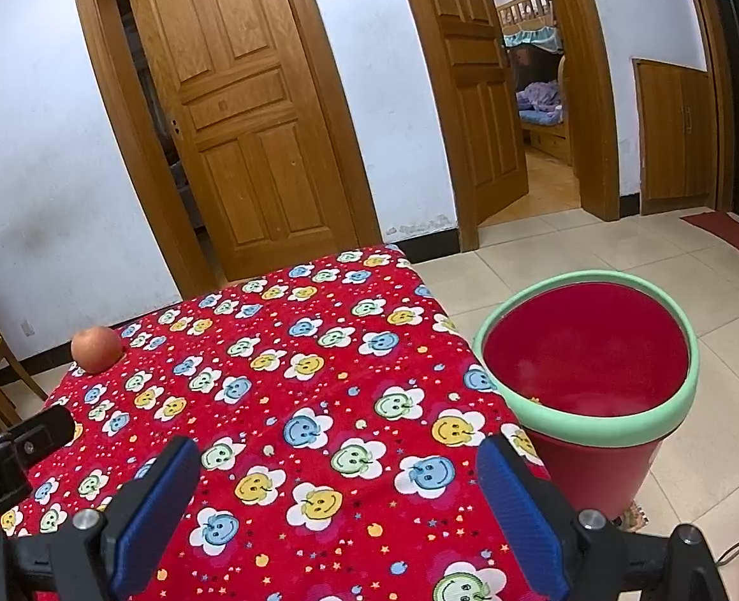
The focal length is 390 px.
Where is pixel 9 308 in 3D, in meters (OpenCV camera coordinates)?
(-2.073, -0.012, 1.548)

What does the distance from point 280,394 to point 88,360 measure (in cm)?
31.8

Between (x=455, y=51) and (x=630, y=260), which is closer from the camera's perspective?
(x=630, y=260)

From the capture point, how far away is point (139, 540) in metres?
0.061

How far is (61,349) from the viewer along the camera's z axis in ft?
5.701

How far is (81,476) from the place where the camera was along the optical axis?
0.273 m

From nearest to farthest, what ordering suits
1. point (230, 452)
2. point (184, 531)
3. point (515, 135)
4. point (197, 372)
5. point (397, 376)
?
1. point (184, 531)
2. point (230, 452)
3. point (397, 376)
4. point (197, 372)
5. point (515, 135)

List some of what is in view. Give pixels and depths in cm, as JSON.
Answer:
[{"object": "apple", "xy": [98, 348], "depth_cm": 43.6}]

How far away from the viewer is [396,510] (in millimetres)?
211

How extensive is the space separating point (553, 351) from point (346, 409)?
0.308 meters

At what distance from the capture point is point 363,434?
0.274m

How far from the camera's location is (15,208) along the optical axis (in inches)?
51.85

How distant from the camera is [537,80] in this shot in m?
3.401

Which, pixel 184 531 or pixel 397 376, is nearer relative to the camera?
pixel 184 531

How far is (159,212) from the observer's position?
1.523 m

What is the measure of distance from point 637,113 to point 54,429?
2.359 m

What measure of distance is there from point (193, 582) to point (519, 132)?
259.7 centimetres

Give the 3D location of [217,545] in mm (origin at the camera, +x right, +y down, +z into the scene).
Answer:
(-97, 158, 203)
